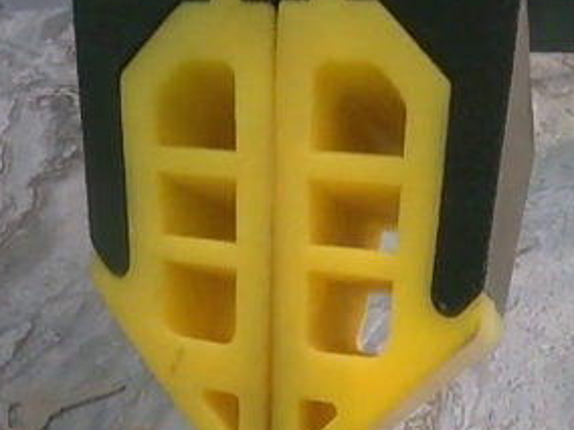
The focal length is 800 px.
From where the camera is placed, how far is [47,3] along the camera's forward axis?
2.551ft

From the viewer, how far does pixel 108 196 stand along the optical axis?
3.95 inches

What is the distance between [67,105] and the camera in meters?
0.536

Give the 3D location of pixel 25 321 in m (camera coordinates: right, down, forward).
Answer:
(-0.125, 0.051, 0.374)

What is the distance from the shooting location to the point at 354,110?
95 millimetres

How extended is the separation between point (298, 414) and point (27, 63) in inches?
21.78

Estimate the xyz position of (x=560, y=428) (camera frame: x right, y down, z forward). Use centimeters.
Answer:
(10.0, 7.8, 28.1)

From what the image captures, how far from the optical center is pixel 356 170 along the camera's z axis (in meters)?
0.089

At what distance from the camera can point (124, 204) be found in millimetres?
100

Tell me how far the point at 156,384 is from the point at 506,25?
274mm

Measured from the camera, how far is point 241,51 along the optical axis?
0.301ft

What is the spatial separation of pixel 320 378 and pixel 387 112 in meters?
0.032

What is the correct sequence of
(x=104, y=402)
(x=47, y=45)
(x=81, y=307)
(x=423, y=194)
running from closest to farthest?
(x=423, y=194), (x=104, y=402), (x=81, y=307), (x=47, y=45)

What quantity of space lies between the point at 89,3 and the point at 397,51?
38mm

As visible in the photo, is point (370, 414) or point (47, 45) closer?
point (370, 414)

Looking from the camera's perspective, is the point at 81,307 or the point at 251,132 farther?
the point at 81,307

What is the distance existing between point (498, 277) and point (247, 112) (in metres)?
0.035

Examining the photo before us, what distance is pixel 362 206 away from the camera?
95mm

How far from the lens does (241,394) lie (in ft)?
0.322

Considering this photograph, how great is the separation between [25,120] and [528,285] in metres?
0.347

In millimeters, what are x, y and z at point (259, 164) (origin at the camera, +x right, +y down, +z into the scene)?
(-3, -6, 93)

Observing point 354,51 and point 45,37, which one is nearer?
point 354,51

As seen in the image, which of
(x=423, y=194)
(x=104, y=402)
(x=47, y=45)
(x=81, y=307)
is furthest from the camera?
(x=47, y=45)
